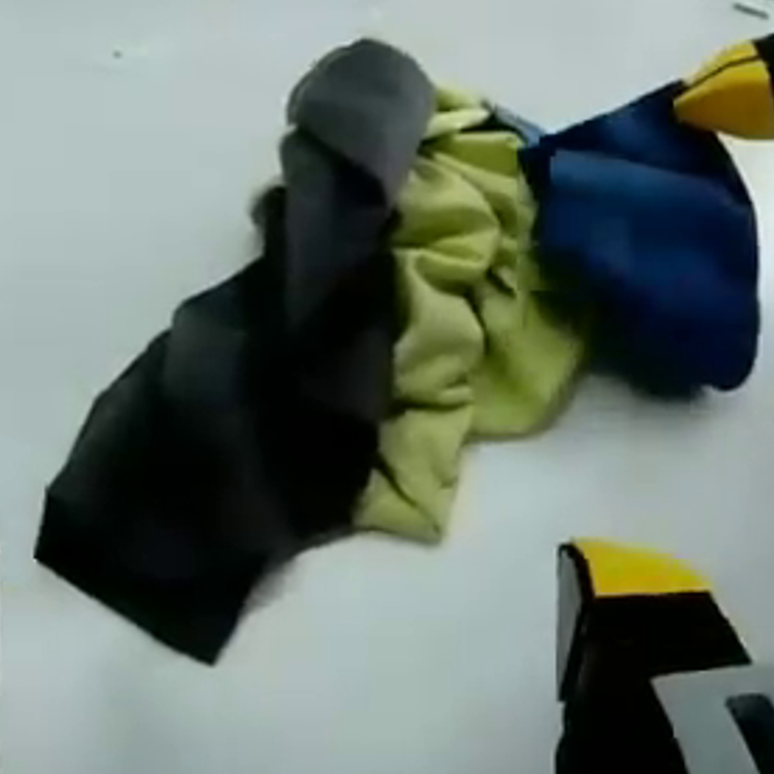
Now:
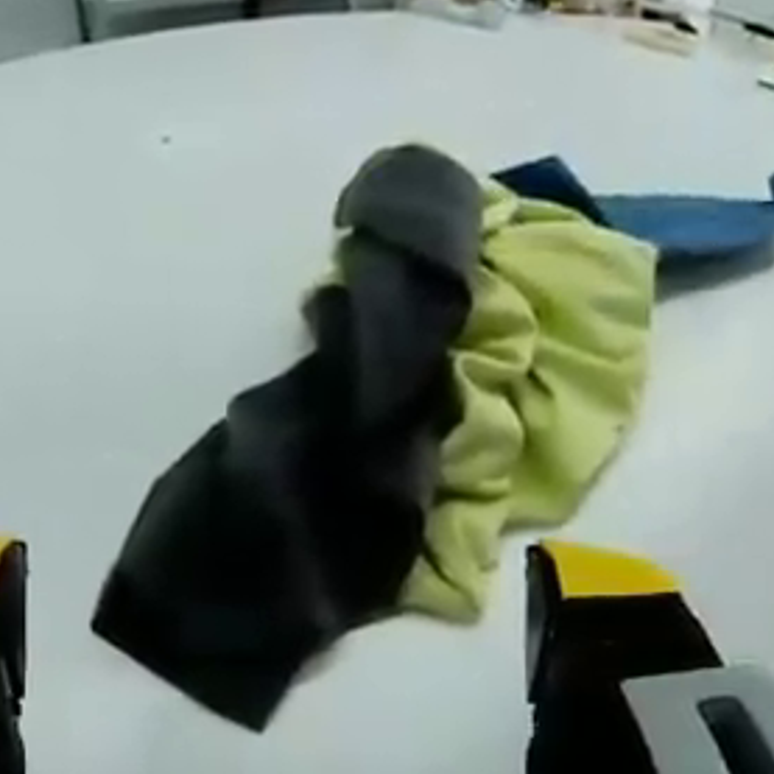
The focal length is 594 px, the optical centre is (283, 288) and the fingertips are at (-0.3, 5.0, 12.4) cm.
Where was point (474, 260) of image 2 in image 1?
[414, 156]
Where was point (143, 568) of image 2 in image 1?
[85, 490]
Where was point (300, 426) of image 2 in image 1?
[244, 333]
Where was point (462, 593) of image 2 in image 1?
[422, 512]
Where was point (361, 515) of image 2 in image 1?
[312, 428]
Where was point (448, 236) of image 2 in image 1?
[377, 133]
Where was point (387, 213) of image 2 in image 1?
[324, 110]
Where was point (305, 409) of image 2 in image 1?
[248, 315]
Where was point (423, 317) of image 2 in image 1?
[343, 221]
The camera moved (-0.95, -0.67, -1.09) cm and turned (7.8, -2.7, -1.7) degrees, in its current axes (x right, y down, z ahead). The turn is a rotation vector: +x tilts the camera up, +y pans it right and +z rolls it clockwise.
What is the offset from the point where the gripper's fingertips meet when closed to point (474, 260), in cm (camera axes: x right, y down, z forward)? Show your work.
In image 1: (414, 156)
Lens distortion: too large to triangulate
Depth by eye ≈ 21.9 cm
Right of the camera ≈ 7.3 cm
Down from the camera ≈ -1.1 cm
From the fingertips = (right, down, depth) - fingertips = (7.3, -1.1, 21.9) - (-0.3, 5.0, 12.4) = (7.6, -6.1, 9.5) cm
If I closed now, would that point be between the fingertips? no
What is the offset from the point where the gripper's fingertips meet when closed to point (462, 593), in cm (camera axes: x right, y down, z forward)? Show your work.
In image 1: (422, 512)
Lens distortion: too large to triangulate
Depth by eye ≈ 16.8 cm
Right of the camera ≈ 5.8 cm
Down from the camera ≈ 9.9 cm
From the fingertips = (right, down, depth) - fingertips = (5.8, 9.9, 16.8) - (-0.3, 5.0, 12.4) = (6.1, 4.9, 4.4) cm
If I closed now, would that point be between the fingertips? no
